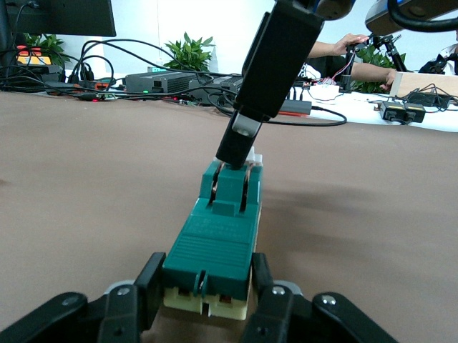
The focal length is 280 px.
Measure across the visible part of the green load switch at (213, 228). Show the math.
Physical span ≈ 4.4 cm
Opposite edges: (184, 224), (257, 235)
Span in the image = √((257 - 184)² + (235 - 224)²) = 74 px
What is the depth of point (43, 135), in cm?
40.6
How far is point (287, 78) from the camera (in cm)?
17.2
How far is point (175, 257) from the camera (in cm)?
14.5
